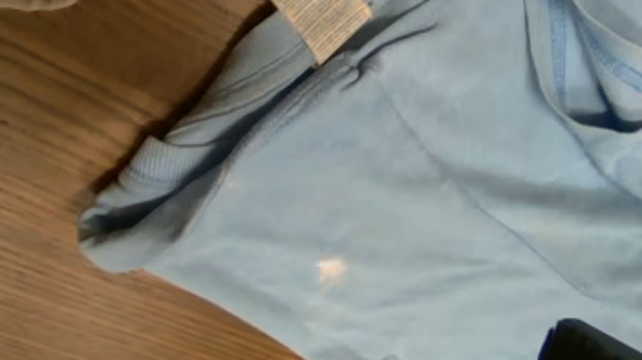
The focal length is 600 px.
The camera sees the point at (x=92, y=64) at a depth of 7.7 in.
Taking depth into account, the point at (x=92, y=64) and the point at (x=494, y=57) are 6.0 in apart.
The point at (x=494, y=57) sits 9.3 in from the camera.
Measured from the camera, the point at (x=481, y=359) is 12.5 in away.
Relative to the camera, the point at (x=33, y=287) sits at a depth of 9.0 in.
